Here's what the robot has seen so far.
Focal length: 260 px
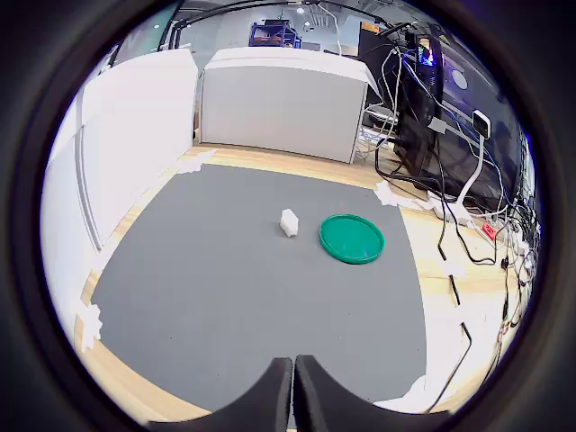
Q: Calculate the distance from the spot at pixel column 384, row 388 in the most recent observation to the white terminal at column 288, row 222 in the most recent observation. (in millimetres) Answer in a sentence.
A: That's roughly 231 mm.
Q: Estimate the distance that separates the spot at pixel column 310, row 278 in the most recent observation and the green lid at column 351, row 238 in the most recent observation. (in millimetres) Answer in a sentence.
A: It's about 87 mm.
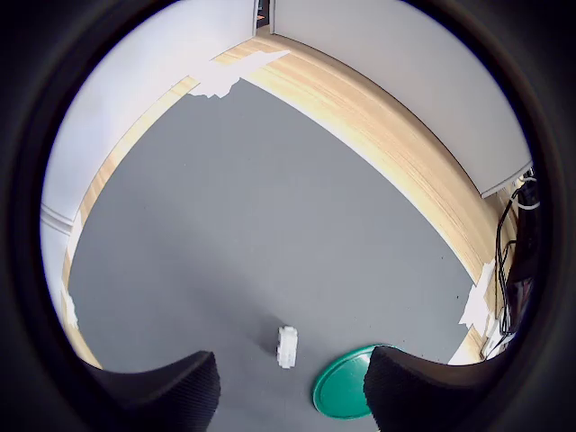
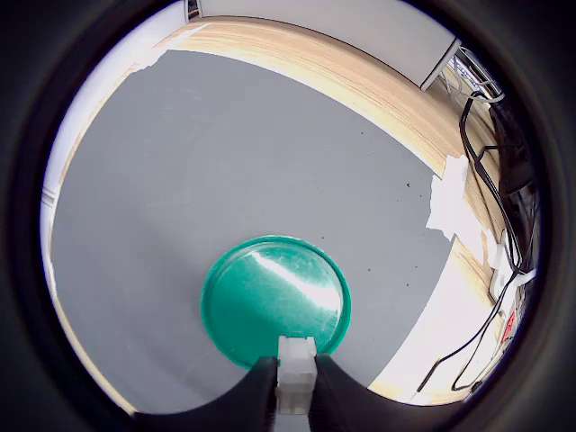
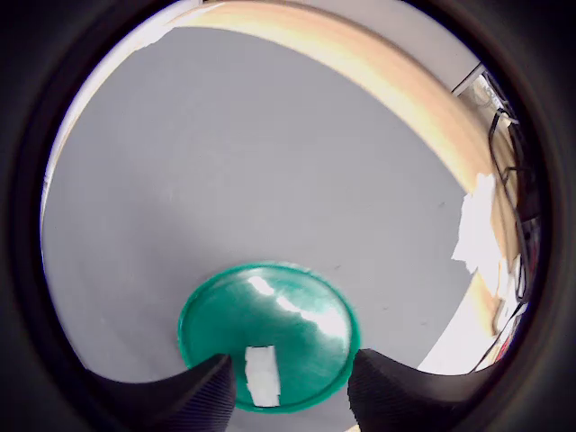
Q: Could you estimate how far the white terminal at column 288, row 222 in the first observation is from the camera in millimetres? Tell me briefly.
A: Roughly 307 mm.
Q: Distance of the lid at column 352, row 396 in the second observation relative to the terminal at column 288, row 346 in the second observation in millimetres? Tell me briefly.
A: Roughly 83 mm.
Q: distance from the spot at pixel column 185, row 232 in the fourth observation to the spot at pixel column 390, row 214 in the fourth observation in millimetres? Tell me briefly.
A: roughly 97 mm
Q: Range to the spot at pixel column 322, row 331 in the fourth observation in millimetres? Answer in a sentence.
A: That's 104 mm.
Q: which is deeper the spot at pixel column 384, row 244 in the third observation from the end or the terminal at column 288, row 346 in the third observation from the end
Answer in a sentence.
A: The spot at pixel column 384, row 244 in the third observation from the end is further away.
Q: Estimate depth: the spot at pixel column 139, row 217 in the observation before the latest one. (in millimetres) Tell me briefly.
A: 144 mm from the camera.
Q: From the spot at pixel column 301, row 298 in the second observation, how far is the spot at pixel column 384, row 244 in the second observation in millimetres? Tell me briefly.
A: Around 73 mm.
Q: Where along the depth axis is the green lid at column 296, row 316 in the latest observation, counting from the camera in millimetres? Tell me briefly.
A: About 104 mm.
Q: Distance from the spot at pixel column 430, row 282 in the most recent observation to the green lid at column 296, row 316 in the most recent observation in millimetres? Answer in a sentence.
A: The distance is about 75 mm.
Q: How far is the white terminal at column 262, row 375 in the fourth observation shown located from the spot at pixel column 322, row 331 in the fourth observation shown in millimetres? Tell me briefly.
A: Close to 38 mm.
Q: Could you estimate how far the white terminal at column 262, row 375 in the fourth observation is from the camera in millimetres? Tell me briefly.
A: Looks like 99 mm.
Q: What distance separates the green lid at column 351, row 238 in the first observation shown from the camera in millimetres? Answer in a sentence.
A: I'd say 318 mm.
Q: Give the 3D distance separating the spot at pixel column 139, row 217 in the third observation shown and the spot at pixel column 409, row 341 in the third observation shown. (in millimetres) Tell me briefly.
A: Looks like 209 mm.
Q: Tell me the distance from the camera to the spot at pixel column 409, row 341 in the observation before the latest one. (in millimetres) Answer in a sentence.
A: I'd say 139 mm.
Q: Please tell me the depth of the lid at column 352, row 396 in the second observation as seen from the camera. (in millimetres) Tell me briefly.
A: Somewhere near 147 mm.
